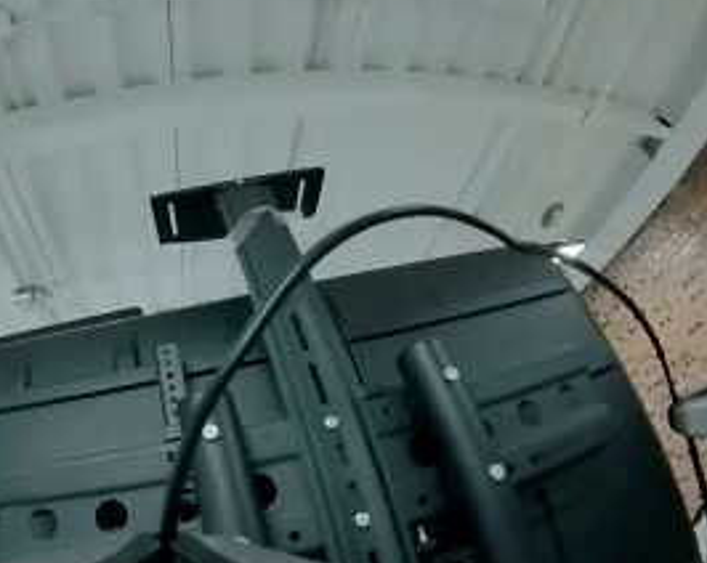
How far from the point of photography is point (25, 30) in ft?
3.13

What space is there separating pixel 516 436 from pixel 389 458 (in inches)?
5.60

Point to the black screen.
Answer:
(54,460)

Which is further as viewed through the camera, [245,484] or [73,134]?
[73,134]

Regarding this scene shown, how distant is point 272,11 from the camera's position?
1.42m

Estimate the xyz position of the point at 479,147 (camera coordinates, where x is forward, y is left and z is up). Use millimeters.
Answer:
(2539, -764, 774)

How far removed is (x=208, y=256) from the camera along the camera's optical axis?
2225 mm

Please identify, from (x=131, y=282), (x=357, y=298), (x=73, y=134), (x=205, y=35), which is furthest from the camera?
(x=131, y=282)

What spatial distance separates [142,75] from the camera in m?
1.32

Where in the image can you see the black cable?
(381,216)

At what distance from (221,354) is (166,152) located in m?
1.45

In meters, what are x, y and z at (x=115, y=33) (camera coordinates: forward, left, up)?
(1.156, 0.726, 0.922)

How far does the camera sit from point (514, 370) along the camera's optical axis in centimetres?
47.0

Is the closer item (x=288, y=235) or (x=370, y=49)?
(x=288, y=235)

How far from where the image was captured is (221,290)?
8.283ft

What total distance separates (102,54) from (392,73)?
48.38 inches

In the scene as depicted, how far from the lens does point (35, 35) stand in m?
0.99

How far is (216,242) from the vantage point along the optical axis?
217.3cm

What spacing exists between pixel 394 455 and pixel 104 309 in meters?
2.34
